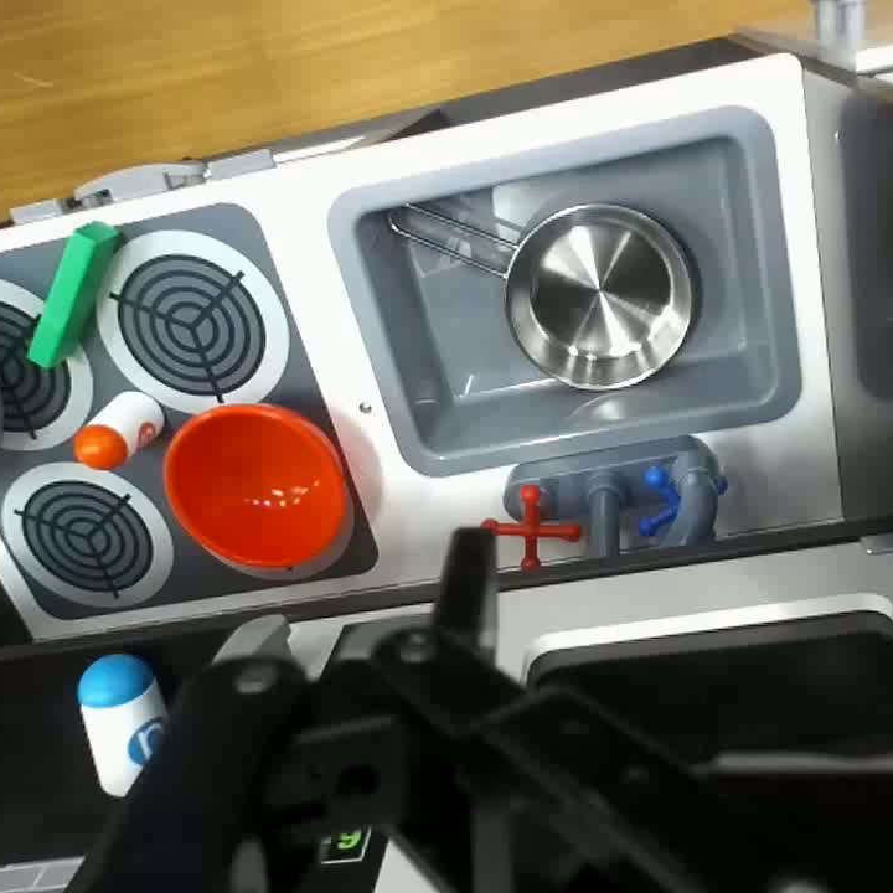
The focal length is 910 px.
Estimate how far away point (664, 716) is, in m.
0.43
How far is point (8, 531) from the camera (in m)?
0.62
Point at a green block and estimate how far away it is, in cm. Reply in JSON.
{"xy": [73, 295], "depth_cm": 52.5}
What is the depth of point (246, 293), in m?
0.54
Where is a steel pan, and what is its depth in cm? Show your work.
Pixel: (599, 299)
Endpoints: (541, 221), (542, 370)
Span in the image = sqrt((542 - 541)**2 + (370 - 221)**2) = 149 px
Real span ~ 9.4 cm
Distance = focal length * real span / span in the image = 910 * 9.4 / 149 = 57.4 cm
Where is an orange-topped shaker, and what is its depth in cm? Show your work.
Pixel: (119, 429)
Endpoints: (84, 465), (153, 400)
Span in the image = sqrt((153 - 84)**2 + (465 - 400)**2) = 95 px
Real span ~ 5.5 cm
Distance = focal length * real span / span in the image = 910 * 5.5 / 95 = 52.7 cm
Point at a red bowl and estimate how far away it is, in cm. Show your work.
Pixel: (257, 486)
Endpoints: (164, 491), (352, 491)
Span in the image = 352 - 164 = 188 px
Real span ~ 11.3 cm
Distance = focal length * real span / span in the image = 910 * 11.3 / 188 = 54.7 cm
